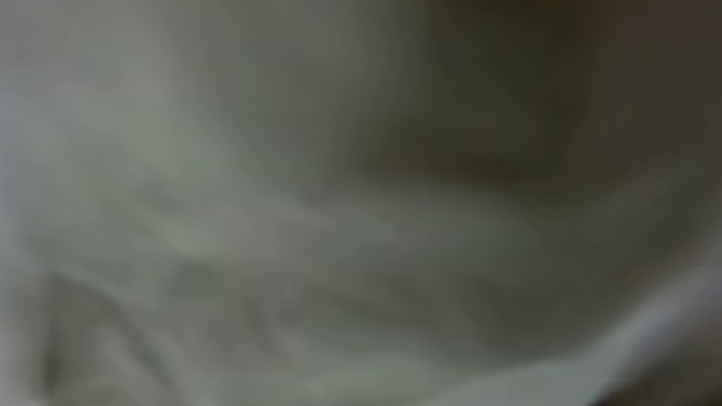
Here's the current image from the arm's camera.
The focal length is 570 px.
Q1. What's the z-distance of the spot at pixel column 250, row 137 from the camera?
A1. It's roughly 7.9 cm from the lens.

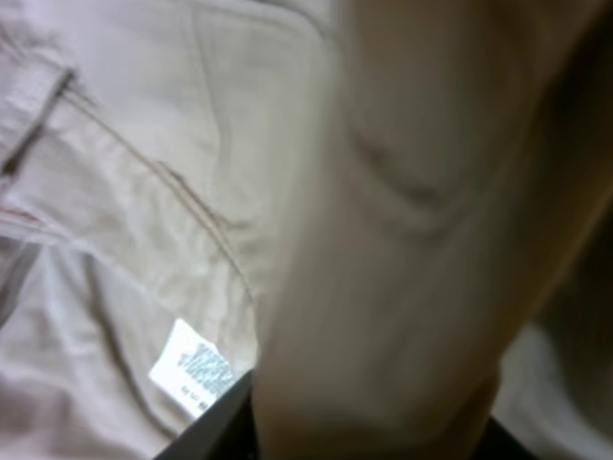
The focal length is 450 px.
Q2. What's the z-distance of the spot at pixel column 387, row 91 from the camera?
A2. It's roughly 10.0 cm from the lens.

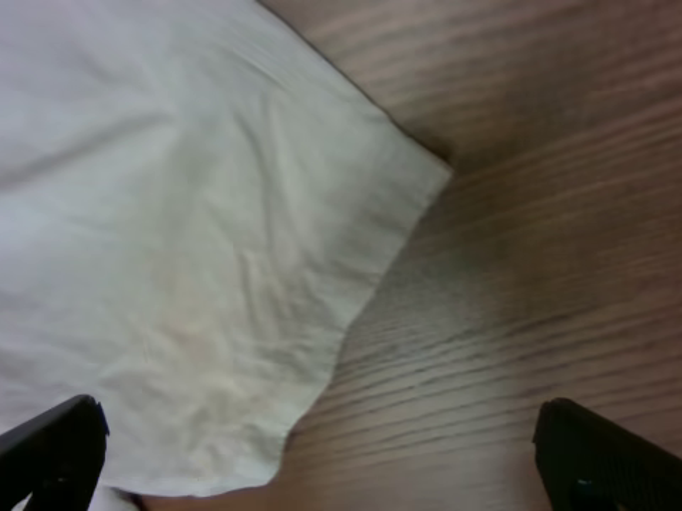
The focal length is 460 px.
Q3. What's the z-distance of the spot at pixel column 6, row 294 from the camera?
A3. It's roughly 28.7 cm from the lens.

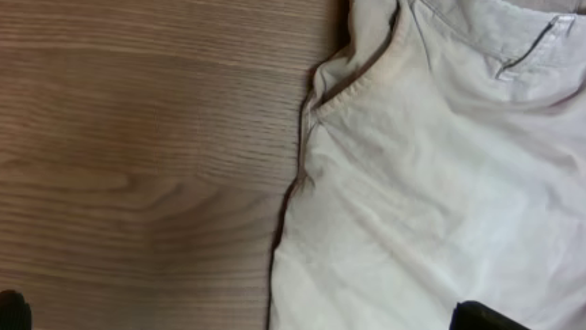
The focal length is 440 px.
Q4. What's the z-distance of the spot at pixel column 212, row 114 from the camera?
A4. It's roughly 32.0 cm from the lens.

